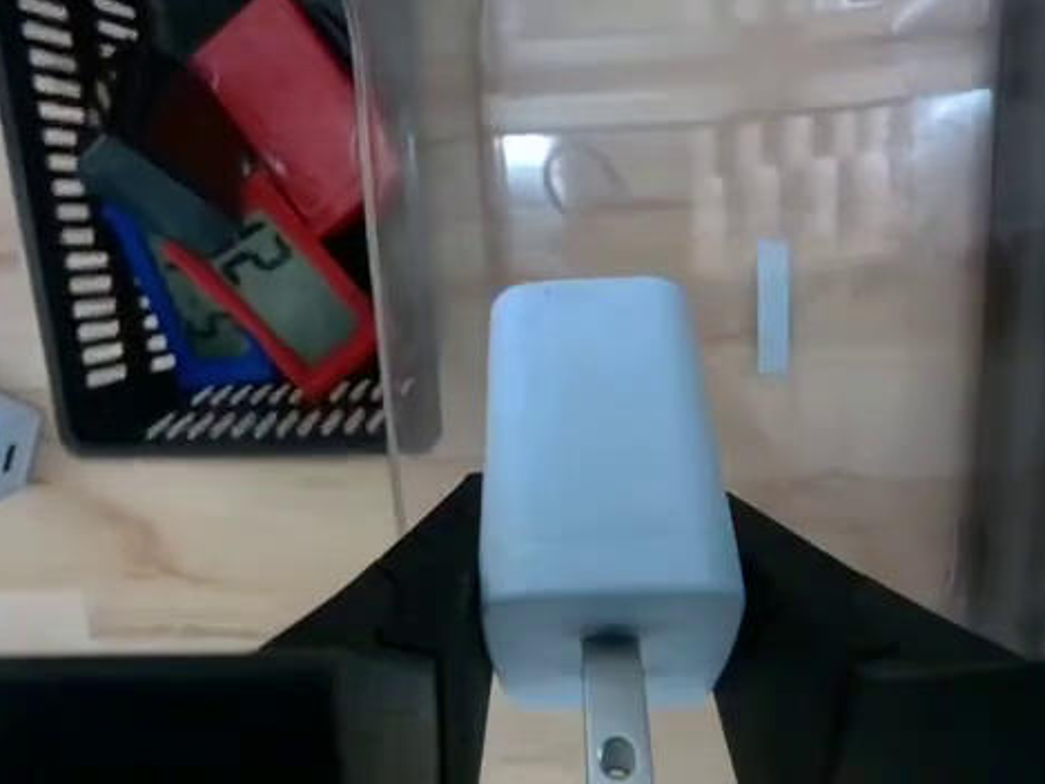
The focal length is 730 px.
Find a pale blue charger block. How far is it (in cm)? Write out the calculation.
Location: (607, 473)
Endpoints: (484, 492), (723, 492)
Apparent size = 723 − 484 = 239 px
Real size ≈ 2.7 cm
Distance from the camera = focal length × real size ÷ apparent size = 730 × 2.7 ÷ 239 = 8.2 cm
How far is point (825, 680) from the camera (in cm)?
6.4
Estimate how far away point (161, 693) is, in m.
0.035
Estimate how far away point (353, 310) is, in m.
0.225
